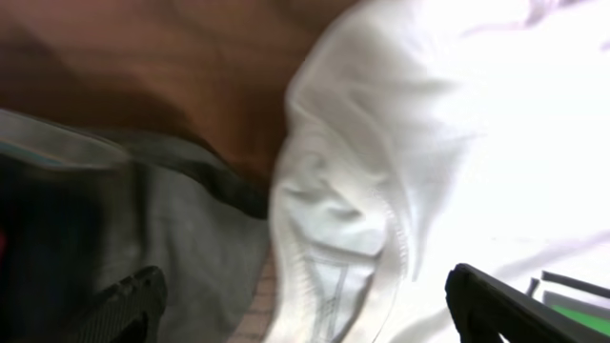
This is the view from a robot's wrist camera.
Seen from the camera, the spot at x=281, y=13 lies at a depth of nine inches.
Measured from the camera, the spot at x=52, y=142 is seven inches away.
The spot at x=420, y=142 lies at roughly eight inches from the camera.
